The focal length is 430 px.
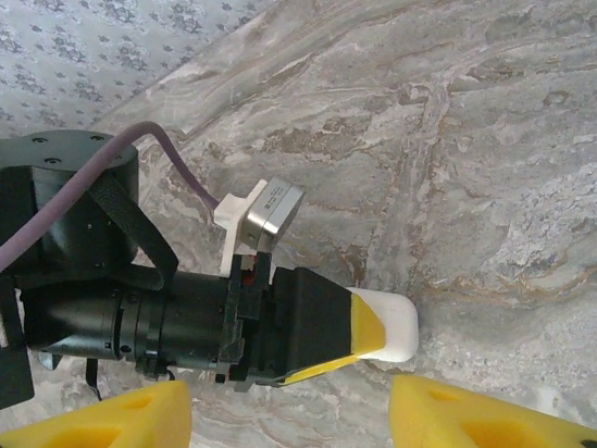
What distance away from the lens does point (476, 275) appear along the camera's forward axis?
0.281 meters

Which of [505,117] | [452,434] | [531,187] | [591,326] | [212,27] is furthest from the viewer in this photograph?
[212,27]

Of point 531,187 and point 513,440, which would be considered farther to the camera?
point 531,187

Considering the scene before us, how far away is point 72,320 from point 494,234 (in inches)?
10.18

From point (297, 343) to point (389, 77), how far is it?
0.852 ft

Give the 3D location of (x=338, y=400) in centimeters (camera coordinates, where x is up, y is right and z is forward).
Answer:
(-12.9, 2.9, 30.5)

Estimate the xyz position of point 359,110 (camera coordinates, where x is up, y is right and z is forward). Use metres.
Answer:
(0.102, 0.054, 0.387)

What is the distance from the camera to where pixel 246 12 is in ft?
1.828

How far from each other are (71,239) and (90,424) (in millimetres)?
145

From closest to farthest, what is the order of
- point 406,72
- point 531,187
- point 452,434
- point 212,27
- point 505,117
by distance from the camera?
point 452,434 → point 531,187 → point 505,117 → point 406,72 → point 212,27

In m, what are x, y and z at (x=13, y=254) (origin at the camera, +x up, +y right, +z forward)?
(-0.012, -0.113, 0.163)

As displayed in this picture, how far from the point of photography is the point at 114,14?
55.8 centimetres

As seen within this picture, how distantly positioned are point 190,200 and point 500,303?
1.118 feet

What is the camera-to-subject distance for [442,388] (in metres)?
0.082

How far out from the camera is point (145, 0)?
541 millimetres

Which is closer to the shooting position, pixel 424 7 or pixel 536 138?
pixel 536 138

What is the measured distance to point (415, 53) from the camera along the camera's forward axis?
0.371 meters

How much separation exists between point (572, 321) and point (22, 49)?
28.88 inches

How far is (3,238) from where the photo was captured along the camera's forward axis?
7.02 inches

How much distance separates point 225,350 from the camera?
0.200 metres

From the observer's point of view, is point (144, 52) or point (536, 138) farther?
point (144, 52)

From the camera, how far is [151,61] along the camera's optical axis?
0.631 metres

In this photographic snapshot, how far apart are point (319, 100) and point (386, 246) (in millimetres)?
174
